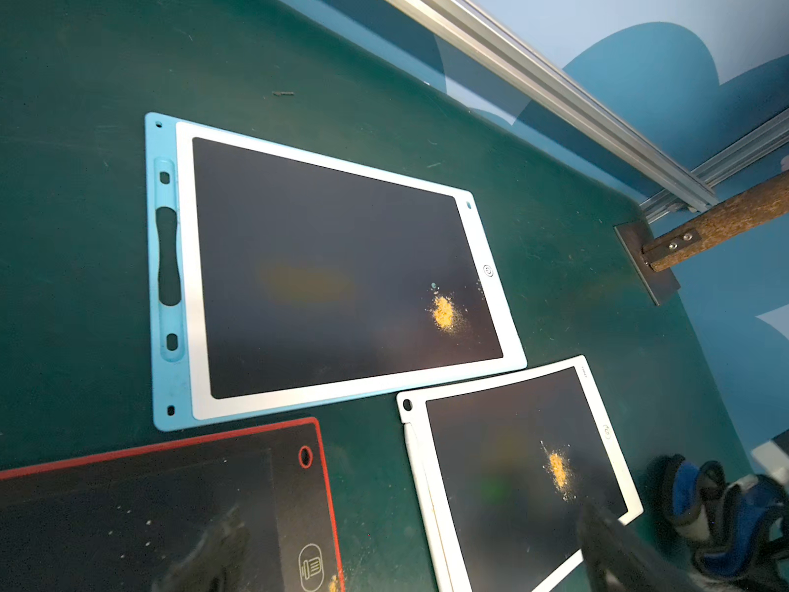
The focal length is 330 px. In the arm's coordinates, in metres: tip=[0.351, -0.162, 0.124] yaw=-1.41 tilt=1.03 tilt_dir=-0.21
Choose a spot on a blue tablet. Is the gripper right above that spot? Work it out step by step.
Blue tablet: pixel (327, 290)
Going straight down, the gripper lands at: (308, 497)
Gap right in the picture ≈ -0.003 m
Gap up in the picture ≈ 0.116 m
Picture right, in the arm's axes = (cos(yaw), sin(yaw)) = (cos(-1.41), sin(-1.41)) = (0.160, -0.987)
Picture up, in the arm's axes = (-sin(yaw), cos(yaw)) = (0.987, 0.160)
Move = gap right × picture right + gap up × picture up = -0.003 × (0.160, -0.987) + 0.116 × (0.987, 0.160) = (0.114, 0.022) m
Goal = tip + move = (0.351, -0.162) + (0.114, 0.022) = (0.465, -0.140) m
Length of the move = √(0.114² + 0.022²) = 0.116 m
Lined up (within 0.02 m)? 0.116 ≥ 0.02, so no
